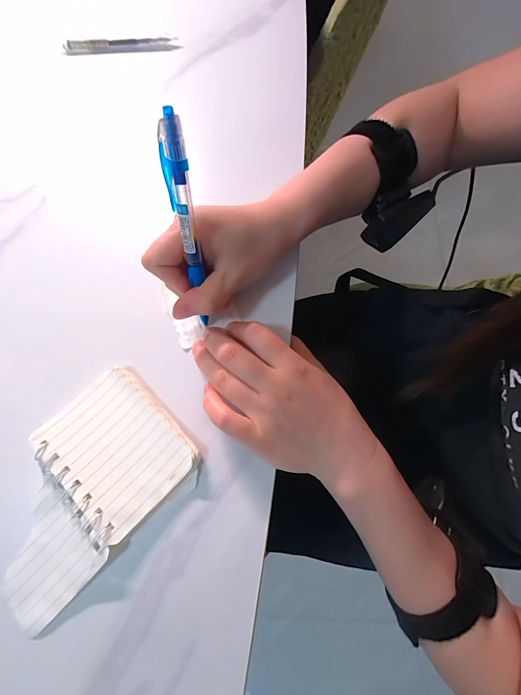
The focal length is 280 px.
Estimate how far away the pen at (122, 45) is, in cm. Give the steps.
Opposite edges: (62, 48), (177, 44)
True size parallel to the image plane ~ 13.3 cm
Size in pixels = sqrt((177 - 62)**2 + (48 - 44)**2) = 115 px
Depth = focal length * true size / size in pixels = 280 * 13.3 / 115 = 32.4 cm
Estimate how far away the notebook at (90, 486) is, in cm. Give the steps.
Opposite edges: (3, 588), (177, 421)
True size parallel to the image plane ~ 17.2 cm
Size in pixels = sqrt((177 - 3)**2 + (588 - 421)**2) = 241 px
Depth = focal length * true size / size in pixels = 280 * 17.2 / 241 = 20.0 cm
